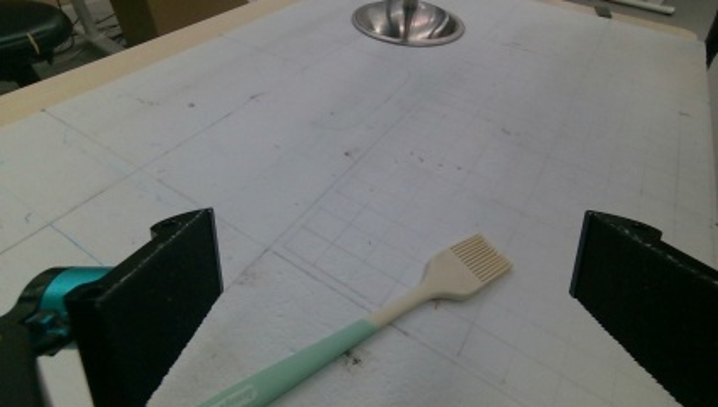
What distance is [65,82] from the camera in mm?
355

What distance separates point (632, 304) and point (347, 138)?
25.7 centimetres

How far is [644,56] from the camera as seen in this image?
0.455m

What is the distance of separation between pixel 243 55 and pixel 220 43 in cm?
4.1

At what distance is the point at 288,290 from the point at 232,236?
5.5 cm

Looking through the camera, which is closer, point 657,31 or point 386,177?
point 386,177

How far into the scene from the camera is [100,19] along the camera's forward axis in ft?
5.635

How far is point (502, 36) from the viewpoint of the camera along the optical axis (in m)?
0.474

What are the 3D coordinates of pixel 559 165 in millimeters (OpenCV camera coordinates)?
(164, -31, 299)

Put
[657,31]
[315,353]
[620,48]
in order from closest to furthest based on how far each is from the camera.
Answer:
[315,353]
[620,48]
[657,31]

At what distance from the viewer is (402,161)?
293mm

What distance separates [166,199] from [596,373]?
27.7cm

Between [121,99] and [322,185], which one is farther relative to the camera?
[121,99]

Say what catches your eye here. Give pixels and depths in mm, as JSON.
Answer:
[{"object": "brush", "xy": [385, 316], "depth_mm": 201}]

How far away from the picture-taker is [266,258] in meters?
0.224

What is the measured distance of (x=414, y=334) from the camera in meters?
0.195

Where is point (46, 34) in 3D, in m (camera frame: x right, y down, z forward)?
(-0.761, -0.410, 0.889)

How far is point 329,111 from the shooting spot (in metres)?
0.335
